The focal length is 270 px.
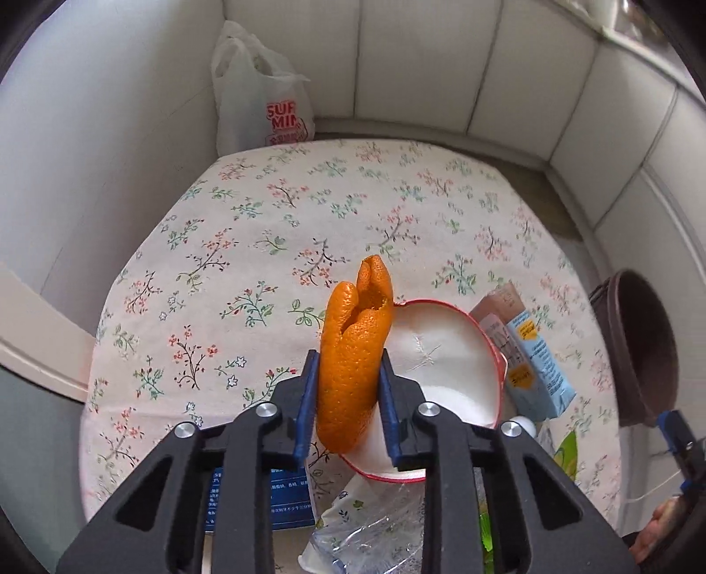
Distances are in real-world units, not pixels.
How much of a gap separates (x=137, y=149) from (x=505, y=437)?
0.624 meters

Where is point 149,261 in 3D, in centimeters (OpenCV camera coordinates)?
(-23.7, -3.8, 26.1)

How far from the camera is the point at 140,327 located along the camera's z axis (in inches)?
8.59

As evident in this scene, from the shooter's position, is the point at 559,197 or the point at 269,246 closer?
the point at 269,246

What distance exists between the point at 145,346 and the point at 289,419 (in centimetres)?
22.4

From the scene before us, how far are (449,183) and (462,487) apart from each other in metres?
0.380

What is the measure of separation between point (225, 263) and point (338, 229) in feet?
0.412

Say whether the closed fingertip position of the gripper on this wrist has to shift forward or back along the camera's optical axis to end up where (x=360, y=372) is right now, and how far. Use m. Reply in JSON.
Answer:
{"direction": "back", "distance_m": 0.029}

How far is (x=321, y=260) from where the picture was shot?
10.48 inches

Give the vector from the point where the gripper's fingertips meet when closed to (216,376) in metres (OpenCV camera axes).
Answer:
(-0.110, 0.036, 0.073)

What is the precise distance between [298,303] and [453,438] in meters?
0.196

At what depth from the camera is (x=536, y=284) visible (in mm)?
266

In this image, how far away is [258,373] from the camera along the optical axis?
0.682ft

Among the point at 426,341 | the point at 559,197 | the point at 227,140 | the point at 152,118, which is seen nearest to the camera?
the point at 426,341

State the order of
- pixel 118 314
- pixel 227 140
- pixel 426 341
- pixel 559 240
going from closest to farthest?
pixel 426 341 → pixel 118 314 → pixel 227 140 → pixel 559 240

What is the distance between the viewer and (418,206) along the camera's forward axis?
0.313 m

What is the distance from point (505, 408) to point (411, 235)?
7.92 inches

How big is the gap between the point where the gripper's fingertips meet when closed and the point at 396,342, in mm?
28

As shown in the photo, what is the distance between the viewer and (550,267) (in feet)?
0.926

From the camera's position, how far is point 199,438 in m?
0.062

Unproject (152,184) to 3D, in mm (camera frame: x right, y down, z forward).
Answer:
(-409, -225, 428)

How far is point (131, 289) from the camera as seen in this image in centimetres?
24.0

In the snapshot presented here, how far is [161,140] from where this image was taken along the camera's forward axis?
416 millimetres

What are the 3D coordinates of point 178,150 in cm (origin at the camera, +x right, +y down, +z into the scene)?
(-39.9, -33.5, 48.4)

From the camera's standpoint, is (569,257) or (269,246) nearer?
(269,246)

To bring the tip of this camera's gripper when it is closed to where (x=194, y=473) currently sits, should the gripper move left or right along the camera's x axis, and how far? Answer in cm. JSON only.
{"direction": "left", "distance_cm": 4.0}

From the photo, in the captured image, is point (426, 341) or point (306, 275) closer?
point (426, 341)
